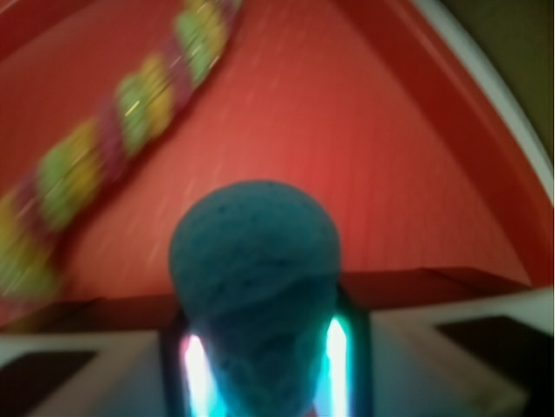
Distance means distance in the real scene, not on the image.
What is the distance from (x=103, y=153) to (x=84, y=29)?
0.191 ft

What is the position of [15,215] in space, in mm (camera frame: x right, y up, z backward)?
(-70, -1, -75)

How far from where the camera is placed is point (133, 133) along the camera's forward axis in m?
0.09

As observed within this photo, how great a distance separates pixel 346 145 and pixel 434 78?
0.04 meters

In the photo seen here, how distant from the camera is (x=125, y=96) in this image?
0.08 meters

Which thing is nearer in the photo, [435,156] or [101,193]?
[101,193]

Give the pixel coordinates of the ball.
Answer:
[253, 260]

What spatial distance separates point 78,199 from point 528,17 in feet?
0.63

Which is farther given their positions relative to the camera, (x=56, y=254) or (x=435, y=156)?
(x=435, y=156)

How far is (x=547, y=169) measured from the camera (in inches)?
5.35

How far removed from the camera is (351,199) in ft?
0.36

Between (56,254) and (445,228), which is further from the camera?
(445,228)

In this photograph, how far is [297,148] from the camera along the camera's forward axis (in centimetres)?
10.8

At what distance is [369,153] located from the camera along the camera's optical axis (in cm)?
11.2

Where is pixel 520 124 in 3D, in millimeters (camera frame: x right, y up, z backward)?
(133, 45, -135)

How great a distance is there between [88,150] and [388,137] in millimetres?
107

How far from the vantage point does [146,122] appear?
0.09 meters

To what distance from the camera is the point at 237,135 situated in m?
0.10
